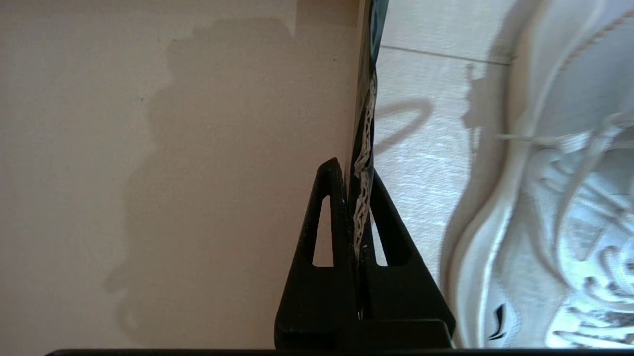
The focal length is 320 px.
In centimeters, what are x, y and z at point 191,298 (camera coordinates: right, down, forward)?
(-9.9, 9.1, 24.5)

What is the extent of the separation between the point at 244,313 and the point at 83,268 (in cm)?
12.7

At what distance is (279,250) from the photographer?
0.777ft

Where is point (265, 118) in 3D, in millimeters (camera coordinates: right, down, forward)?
(-38, -43, 223)

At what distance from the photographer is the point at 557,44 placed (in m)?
0.20

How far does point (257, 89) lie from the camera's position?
8.65 inches

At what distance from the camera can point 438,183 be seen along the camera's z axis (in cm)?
22.2

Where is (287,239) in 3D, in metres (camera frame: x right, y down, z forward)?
(-0.024, 0.044, 0.236)

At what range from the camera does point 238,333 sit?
249 mm

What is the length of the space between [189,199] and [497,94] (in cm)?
22.7

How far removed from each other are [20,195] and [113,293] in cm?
9.8

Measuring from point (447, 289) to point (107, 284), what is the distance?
25.2cm

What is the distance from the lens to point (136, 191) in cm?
23.0

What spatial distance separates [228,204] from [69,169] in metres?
0.12

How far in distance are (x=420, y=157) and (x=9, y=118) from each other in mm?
288

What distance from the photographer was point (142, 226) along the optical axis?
0.23m

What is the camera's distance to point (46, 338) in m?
0.25

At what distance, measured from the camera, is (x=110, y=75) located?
8.50 inches
